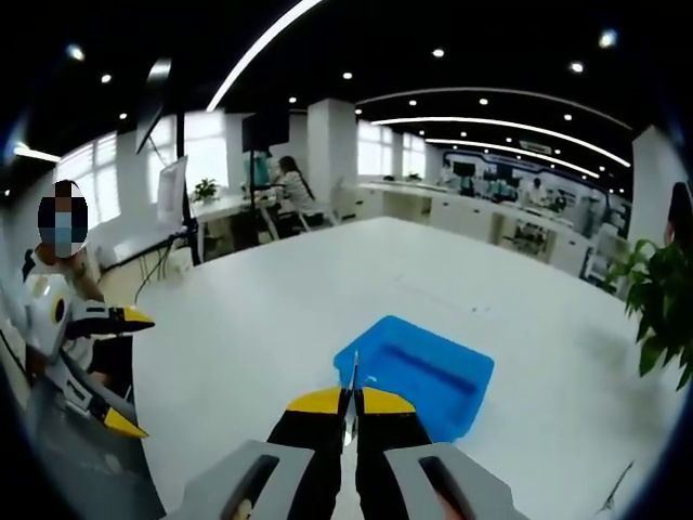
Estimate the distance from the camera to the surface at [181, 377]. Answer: 250 mm.
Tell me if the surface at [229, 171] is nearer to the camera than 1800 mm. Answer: No.
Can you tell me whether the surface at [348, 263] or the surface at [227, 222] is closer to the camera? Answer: The surface at [348, 263].
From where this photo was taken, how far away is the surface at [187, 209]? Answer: 693 mm.
